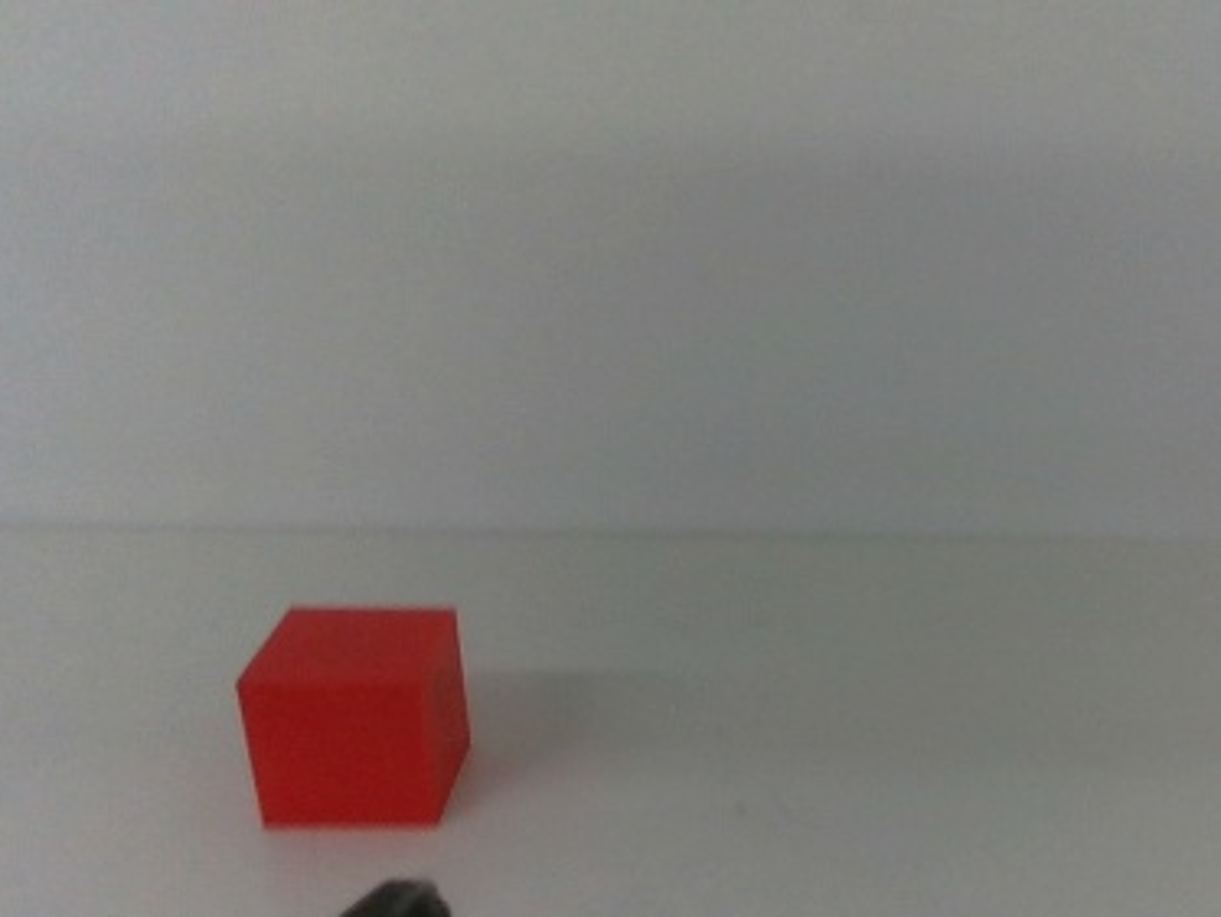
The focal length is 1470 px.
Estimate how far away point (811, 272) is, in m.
0.608
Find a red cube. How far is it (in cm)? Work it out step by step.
Pixel: (350, 686)
Edge pixels: (243, 716), (465, 716)
Apparent size = 465 - 243 = 222 px
Real size ~ 6.6 cm
Depth = focal length * real size / apparent size = 1470 * 6.6 / 222 = 43.7 cm
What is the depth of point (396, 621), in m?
0.467
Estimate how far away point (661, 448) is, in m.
0.641
